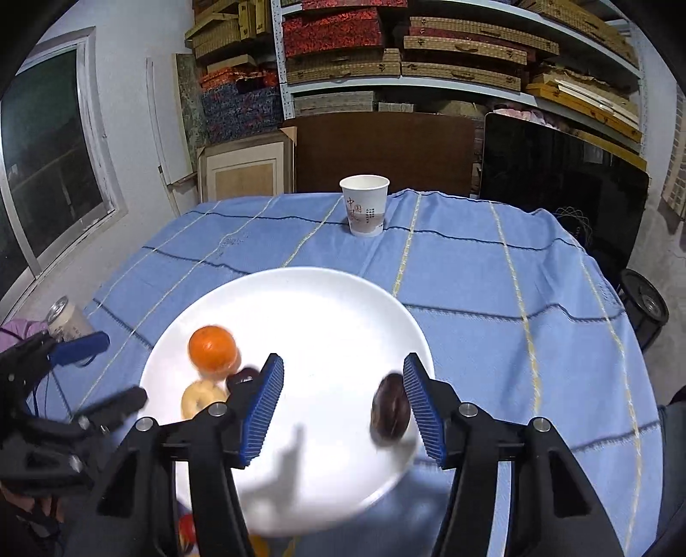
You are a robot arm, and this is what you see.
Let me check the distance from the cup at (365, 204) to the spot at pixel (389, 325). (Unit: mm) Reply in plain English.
Somewhere around 202 millimeters.

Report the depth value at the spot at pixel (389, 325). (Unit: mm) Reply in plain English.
The depth is 233 millimeters.

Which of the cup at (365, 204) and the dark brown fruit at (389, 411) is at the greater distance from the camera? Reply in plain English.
Looks like the cup.

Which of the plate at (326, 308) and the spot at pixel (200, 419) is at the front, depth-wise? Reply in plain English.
The spot at pixel (200, 419) is closest.

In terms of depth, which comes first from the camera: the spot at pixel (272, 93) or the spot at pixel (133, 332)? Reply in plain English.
It looks like the spot at pixel (133, 332) is nearer.

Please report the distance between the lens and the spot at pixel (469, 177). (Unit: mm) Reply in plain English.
The depth is 1006 millimeters.

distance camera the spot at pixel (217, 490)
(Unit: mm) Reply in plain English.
About 43 millimeters from the camera.

